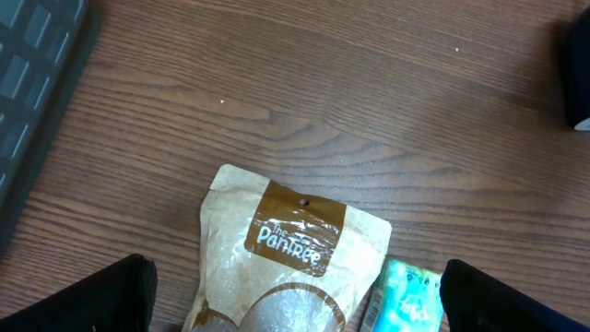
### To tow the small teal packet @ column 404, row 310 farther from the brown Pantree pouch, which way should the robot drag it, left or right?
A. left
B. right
B.

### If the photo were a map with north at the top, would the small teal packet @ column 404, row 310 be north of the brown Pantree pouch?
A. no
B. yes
A.

